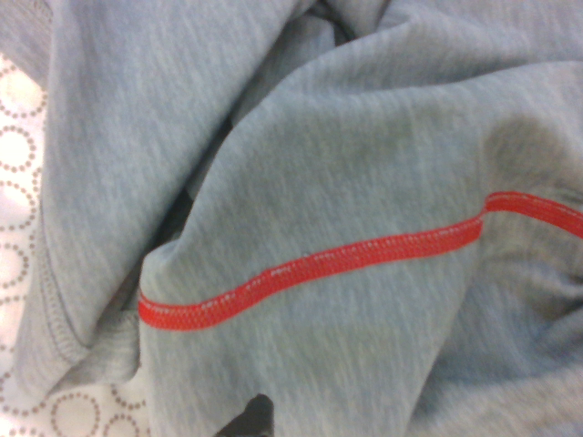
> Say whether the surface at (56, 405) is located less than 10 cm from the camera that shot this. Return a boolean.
False
